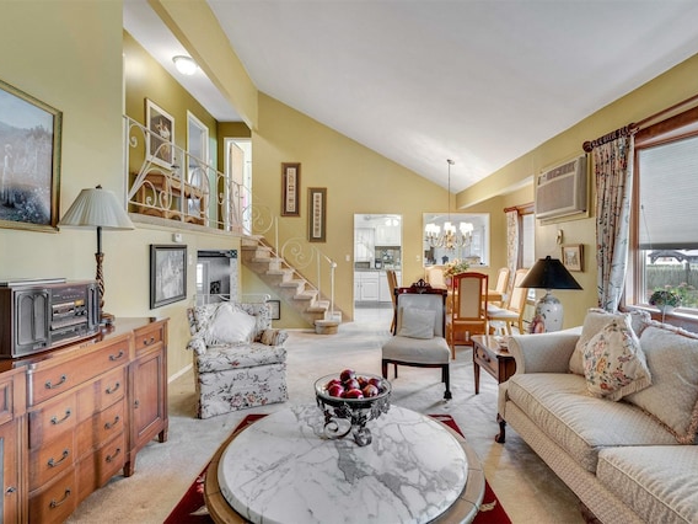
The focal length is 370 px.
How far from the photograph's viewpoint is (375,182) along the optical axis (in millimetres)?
7341

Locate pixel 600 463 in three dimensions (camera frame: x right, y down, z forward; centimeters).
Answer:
(113, 91, 162)

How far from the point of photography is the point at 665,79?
263 cm

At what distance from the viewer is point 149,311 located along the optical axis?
11.6 feet

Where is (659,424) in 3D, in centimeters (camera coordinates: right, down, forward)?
(156, 82, 180)

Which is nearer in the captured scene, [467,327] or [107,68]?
[107,68]

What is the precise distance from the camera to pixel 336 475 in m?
1.47

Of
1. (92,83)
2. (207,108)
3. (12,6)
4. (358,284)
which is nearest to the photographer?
(12,6)

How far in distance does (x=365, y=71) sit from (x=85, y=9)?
282 cm

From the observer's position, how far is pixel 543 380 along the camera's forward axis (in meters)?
2.40

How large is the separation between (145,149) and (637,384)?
5621 millimetres

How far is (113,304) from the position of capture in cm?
300

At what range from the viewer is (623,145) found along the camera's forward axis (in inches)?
117

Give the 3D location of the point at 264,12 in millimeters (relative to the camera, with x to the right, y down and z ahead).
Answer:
(-980, -2911, 4295)

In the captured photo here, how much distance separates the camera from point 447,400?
3.37 metres

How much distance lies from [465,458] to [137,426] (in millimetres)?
1954

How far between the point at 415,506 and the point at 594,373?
1.51 m

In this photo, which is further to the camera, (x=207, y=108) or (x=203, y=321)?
(x=207, y=108)

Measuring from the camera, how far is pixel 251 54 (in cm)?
553

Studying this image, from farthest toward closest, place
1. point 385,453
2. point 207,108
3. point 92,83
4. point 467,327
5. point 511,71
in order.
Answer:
point 207,108 → point 467,327 → point 511,71 → point 92,83 → point 385,453

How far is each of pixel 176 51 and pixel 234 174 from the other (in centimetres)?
364

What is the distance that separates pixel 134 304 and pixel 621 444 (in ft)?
11.8

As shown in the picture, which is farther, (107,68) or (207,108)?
(207,108)
